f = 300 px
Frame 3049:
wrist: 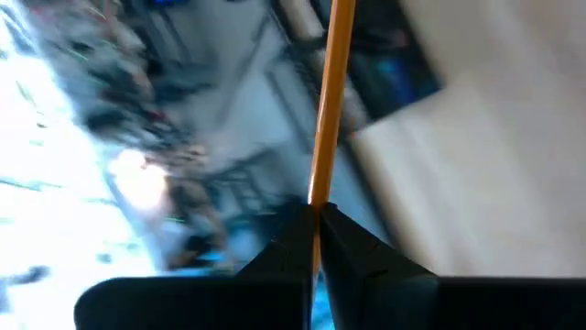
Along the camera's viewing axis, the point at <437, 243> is thirty-five centimetres out.
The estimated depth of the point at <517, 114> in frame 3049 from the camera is twenty-two centimetres.
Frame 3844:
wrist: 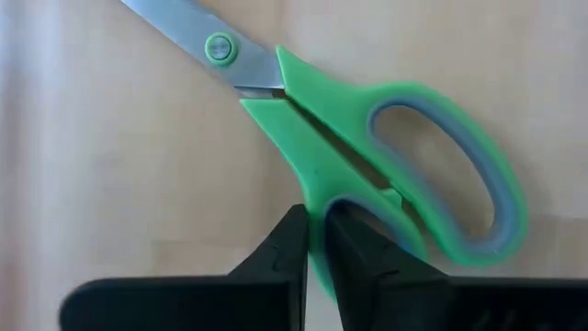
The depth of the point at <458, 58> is ten centimetres.
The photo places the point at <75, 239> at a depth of eleven centimetres.
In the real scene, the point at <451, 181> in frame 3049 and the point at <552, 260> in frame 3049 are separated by ten centimetres, point to point.
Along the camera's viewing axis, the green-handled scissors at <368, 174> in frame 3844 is ten centimetres out.
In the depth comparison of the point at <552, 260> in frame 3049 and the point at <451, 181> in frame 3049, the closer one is the point at <552, 260> in frame 3049.
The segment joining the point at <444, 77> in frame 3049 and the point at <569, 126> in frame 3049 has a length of nine centimetres.
